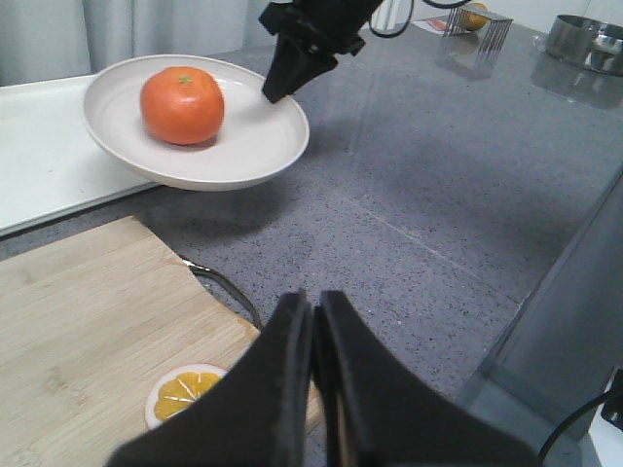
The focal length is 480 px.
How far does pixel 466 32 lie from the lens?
51.51 inches

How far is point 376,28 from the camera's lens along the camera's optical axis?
1204 millimetres

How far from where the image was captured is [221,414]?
6.7cm

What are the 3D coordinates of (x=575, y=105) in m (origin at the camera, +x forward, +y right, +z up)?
(0.934, 0.511, 0.206)

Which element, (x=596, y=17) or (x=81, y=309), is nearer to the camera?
(x=81, y=309)

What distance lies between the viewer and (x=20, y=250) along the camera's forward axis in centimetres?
38.9

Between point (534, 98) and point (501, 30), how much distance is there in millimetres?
414

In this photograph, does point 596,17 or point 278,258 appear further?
point 596,17

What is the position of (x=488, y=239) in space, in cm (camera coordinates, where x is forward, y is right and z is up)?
(51.1, 18.8, -3.0)

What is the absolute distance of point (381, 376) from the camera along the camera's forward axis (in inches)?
3.11

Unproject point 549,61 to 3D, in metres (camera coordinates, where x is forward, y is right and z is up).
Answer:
(1.181, 0.582, 0.369)

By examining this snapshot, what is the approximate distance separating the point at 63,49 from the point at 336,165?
40.5 centimetres

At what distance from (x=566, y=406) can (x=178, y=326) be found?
3.851 ft

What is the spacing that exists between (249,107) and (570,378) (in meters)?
1.06

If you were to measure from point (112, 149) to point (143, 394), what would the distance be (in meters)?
0.19

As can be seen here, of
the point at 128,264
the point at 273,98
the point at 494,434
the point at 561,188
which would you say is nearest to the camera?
the point at 494,434

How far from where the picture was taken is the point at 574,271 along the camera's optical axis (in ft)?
3.39

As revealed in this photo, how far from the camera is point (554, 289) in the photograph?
107.5 cm

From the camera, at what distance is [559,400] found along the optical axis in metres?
1.18

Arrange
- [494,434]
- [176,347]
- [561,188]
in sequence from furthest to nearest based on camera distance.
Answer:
[561,188], [176,347], [494,434]

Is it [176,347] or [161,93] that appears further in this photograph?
[161,93]

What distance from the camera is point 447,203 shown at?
22.02 inches

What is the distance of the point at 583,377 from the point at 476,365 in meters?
0.94
